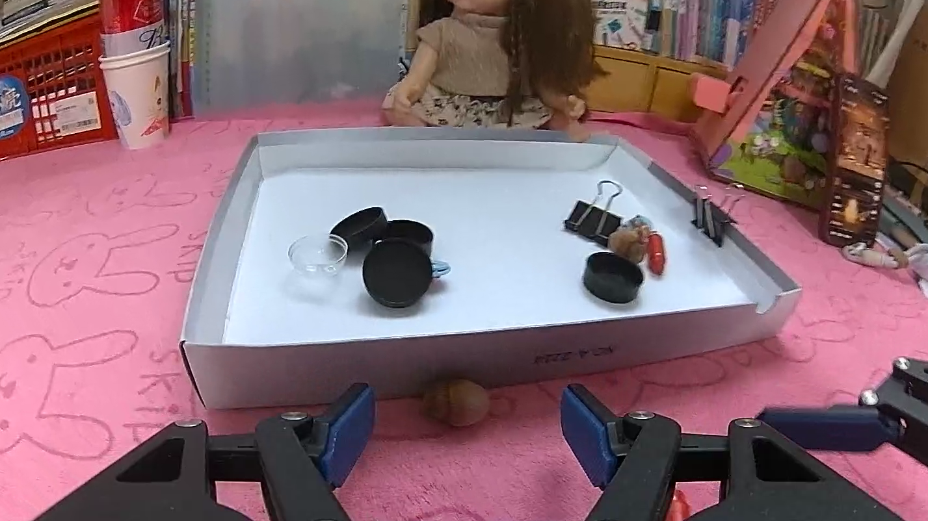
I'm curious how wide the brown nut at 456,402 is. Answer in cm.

About 2.6 cm

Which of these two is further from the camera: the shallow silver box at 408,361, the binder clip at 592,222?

The binder clip

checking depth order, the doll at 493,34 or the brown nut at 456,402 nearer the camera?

The brown nut

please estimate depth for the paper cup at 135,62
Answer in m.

About 0.339 m

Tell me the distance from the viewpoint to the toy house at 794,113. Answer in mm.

About 401 mm

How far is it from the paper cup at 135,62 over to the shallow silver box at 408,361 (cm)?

About 40.5 cm

